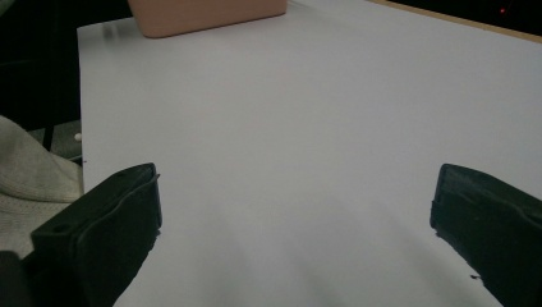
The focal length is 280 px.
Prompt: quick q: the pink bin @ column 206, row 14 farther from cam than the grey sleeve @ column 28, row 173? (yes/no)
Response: yes

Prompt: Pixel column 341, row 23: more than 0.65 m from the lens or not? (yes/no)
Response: no

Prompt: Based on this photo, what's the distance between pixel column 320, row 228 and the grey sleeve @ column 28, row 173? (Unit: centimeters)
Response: 23.1

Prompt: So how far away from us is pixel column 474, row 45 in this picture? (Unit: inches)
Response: 14.2

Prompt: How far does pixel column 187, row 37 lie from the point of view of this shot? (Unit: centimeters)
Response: 40.1

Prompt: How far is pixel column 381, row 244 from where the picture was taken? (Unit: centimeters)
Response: 15.0

